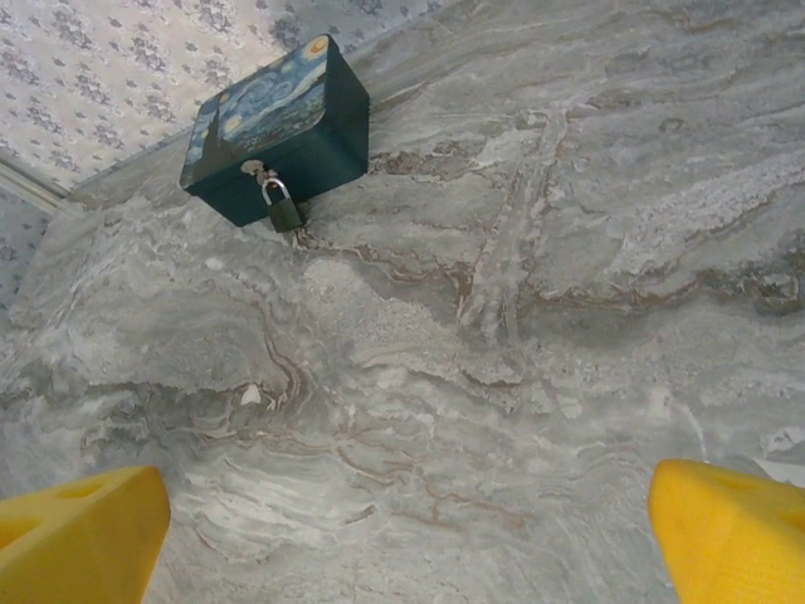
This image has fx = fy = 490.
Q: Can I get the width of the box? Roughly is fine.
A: 0.20 m wide.
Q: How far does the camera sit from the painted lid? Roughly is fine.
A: Depth: 0.45 m.
